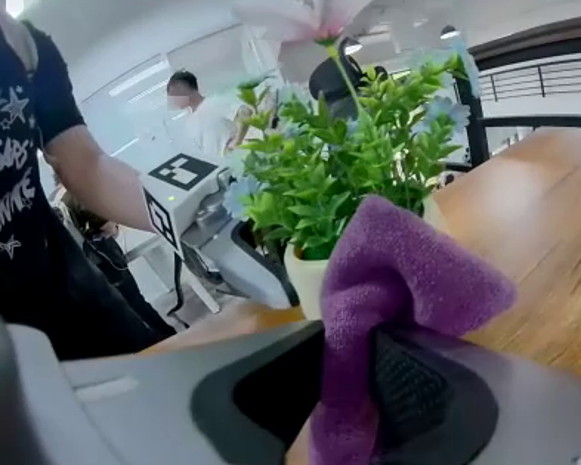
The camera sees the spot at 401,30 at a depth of 326 centimetres.
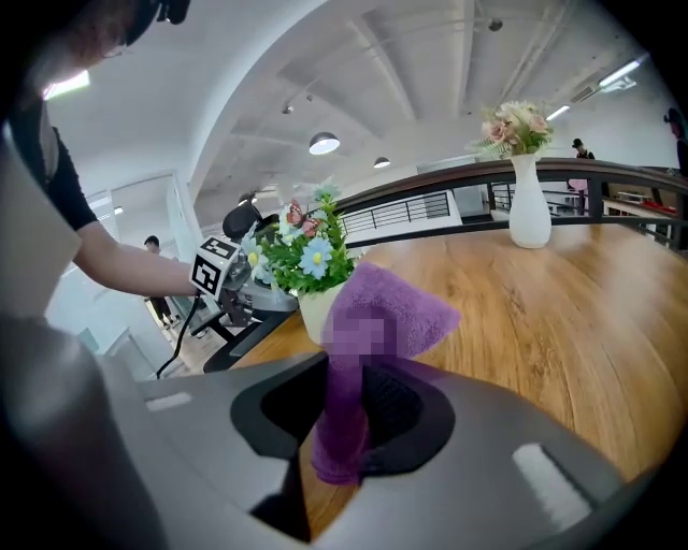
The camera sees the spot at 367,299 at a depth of 10 centimetres.
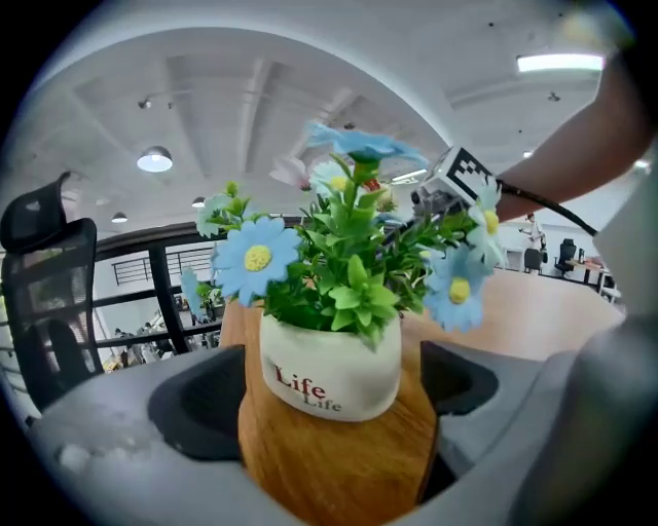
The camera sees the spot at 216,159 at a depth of 340 centimetres.
